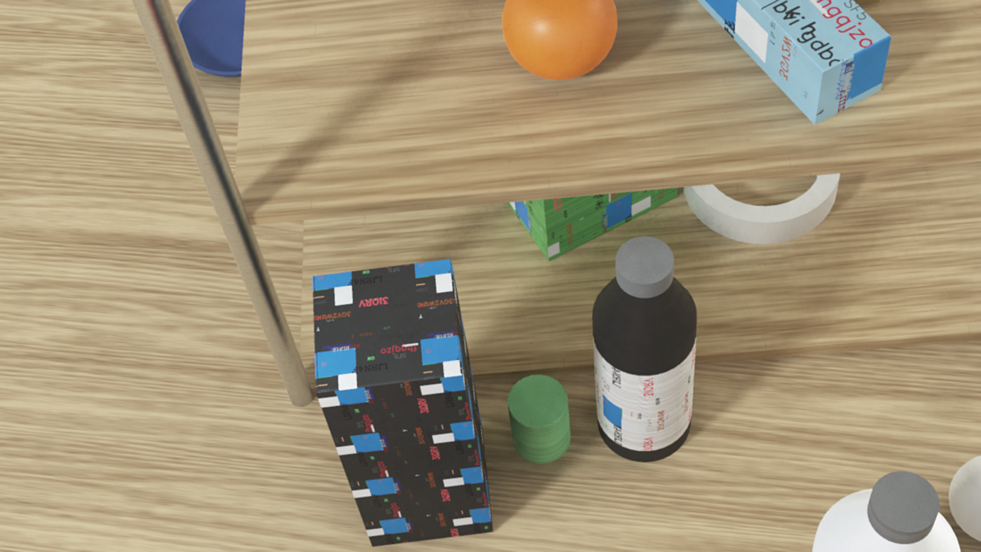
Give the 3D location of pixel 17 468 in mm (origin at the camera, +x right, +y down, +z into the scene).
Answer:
(-295, 120, 934)

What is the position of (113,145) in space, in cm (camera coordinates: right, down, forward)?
(-27.0, -9.4, 107.5)

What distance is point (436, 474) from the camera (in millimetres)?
814

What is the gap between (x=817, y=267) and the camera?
956mm

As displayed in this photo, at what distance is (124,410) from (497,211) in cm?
27.4

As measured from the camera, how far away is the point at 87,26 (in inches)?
45.01

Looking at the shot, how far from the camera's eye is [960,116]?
2.564 feet

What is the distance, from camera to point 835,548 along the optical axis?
0.705m

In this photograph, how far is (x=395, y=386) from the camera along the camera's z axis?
2.402 ft

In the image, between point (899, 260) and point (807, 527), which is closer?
point (807, 527)

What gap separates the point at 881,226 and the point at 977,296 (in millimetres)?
76

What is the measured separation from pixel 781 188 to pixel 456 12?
271 mm

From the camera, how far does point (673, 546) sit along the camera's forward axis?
869 mm

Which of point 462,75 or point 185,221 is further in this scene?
point 185,221

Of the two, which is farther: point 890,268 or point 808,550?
point 890,268

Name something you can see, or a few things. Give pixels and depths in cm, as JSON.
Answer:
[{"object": "cylinder", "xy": [539, 418], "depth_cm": 86.9}]

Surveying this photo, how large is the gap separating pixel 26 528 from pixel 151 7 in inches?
15.77

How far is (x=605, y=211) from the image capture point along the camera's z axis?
96.5 cm
